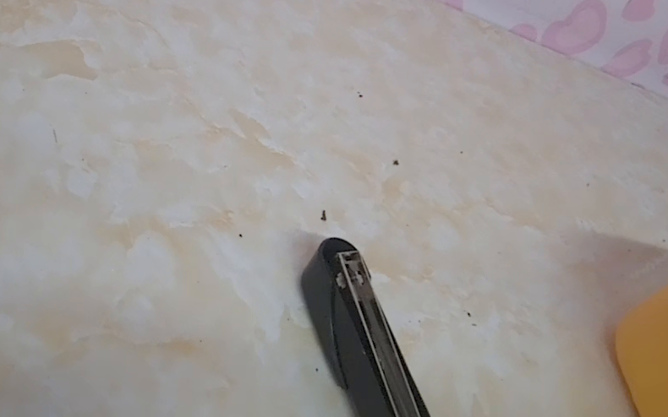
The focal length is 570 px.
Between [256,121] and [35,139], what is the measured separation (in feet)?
0.43

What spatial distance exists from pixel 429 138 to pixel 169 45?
7.56 inches

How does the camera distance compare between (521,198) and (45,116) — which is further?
(521,198)

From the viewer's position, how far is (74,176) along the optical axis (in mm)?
264

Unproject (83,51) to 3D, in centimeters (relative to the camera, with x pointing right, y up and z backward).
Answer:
(-14.6, 8.5, -31.2)

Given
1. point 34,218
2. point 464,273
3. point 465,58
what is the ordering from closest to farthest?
point 34,218 → point 464,273 → point 465,58

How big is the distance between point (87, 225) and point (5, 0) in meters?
0.15

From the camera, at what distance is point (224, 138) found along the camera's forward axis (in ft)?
1.08

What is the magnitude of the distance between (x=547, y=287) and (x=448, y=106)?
0.15 metres

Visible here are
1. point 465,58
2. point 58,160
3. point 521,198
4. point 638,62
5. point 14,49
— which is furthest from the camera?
point 638,62

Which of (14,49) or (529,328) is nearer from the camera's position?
(14,49)

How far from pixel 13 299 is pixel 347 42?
30.7 cm

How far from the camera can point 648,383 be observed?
359 mm

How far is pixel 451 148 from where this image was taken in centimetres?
43.0

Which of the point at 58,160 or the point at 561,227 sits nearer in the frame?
the point at 58,160

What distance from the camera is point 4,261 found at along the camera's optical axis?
22.4cm

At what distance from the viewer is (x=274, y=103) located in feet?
1.20

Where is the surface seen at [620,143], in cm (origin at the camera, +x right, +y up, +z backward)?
(24.7, 5.2, -56.0)

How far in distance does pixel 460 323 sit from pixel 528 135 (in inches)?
8.19

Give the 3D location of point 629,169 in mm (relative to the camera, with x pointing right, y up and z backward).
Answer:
(246, 30, -540)

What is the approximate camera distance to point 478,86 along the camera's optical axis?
499 mm

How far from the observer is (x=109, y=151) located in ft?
0.93

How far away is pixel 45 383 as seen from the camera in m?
0.21
